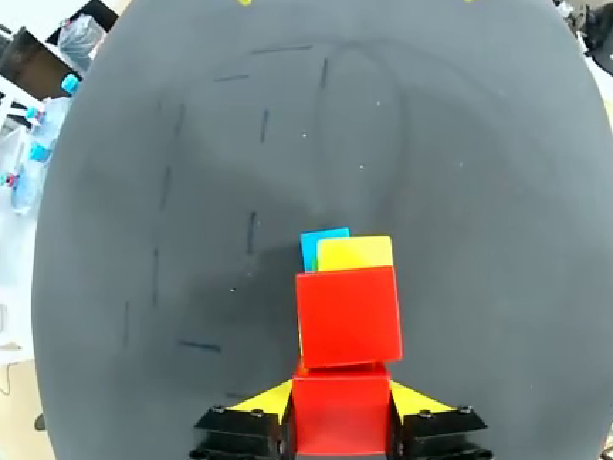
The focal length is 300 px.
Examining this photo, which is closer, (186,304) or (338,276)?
(338,276)

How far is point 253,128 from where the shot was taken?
0.778 ft

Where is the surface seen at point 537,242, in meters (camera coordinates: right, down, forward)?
(0.187, 0.003, 0.192)

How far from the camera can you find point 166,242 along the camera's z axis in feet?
0.746

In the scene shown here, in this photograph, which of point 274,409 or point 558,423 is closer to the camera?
point 274,409

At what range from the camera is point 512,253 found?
0.632 ft

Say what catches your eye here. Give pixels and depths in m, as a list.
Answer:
- red cube (341, 412): 0.088 m

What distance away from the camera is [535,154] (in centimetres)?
20.6

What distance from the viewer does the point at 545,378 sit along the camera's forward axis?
16.7 centimetres

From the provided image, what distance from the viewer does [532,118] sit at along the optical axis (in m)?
0.213

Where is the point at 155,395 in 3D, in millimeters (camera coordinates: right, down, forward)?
(-135, 134, 204)

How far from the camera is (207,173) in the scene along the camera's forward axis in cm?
23.4

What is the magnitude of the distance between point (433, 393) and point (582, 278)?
174 mm

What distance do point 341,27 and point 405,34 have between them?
0.208 ft

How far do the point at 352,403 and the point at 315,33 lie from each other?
30.7 cm

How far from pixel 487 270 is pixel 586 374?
0.161 m

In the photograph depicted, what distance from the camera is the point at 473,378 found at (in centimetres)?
17.8

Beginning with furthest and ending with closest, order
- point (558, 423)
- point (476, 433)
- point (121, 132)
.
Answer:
point (121, 132)
point (558, 423)
point (476, 433)
